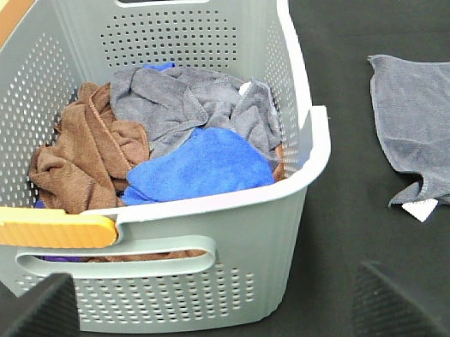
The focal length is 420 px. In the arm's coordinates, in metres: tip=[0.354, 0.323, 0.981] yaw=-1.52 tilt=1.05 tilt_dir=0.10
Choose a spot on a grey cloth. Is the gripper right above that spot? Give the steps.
Grey cloth: pixel (175, 100)
Spot straight below the gripper: below the image
Error right in the image ~ -0.051 m
Error up in the image ~ 0.332 m
Image right, in the arm's axes = (cos(yaw), sin(yaw)) = (cos(-1.52), sin(-1.52)) = (0.051, -0.999)
Image up, in the arm's axes = (-sin(yaw), cos(yaw)) = (0.999, 0.051)
Move = error right * image right + error up * image up = -0.051 * (0.051, -0.999) + 0.332 * (0.999, 0.051) = (0.329, 0.068) m
Goal = tip + move = (0.354, 0.323) + (0.329, 0.068) = (0.683, 0.391) m
Length of the move = sqrt(0.329**2 + 0.068**2) = 0.336 m
Lined up (within 0.02 m)? 0.336 >= 0.02, so no
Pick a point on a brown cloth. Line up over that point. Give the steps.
Brown cloth: pixel (78, 173)
Spot straight below the gripper: below the image
Error right in the image ~ -0.135 m
Error up in the image ~ 0.211 m
Image right, in the arm's axes = (cos(yaw), sin(yaw)) = (cos(-1.52), sin(-1.52)) = (0.051, -0.999)
Image up, in the arm's axes = (-sin(yaw), cos(yaw)) = (0.999, 0.051)
Move = error right * image right + error up * image up = -0.135 * (0.051, -0.999) + 0.211 * (0.999, 0.051) = (0.204, 0.146) m
Goal = tip + move = (0.354, 0.323) + (0.204, 0.146) = (0.558, 0.469) m
Length of the move = sqrt(0.204**2 + 0.146**2) = 0.251 m
Lined up before moving (within 0.02 m)? 0.251 >= 0.02, so no
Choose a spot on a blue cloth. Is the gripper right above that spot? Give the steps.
Blue cloth: pixel (215, 162)
Spot straight below the gripper: below the image
Error right in the image ~ -0.006 m
Error up in the image ~ 0.227 m
Image right, in the arm's axes = (cos(yaw), sin(yaw)) = (cos(-1.52), sin(-1.52)) = (0.051, -0.999)
Image up, in the arm's axes = (-sin(yaw), cos(yaw)) = (0.999, 0.051)
Move = error right * image right + error up * image up = -0.006 * (0.051, -0.999) + 0.227 * (0.999, 0.051) = (0.226, 0.018) m
Goal = tip + move = (0.354, 0.323) + (0.226, 0.018) = (0.580, 0.341) m
Length of the move = sqrt(0.226**2 + 0.018**2) = 0.227 m
Lined up (within 0.02 m)? 0.227 >= 0.02, so no
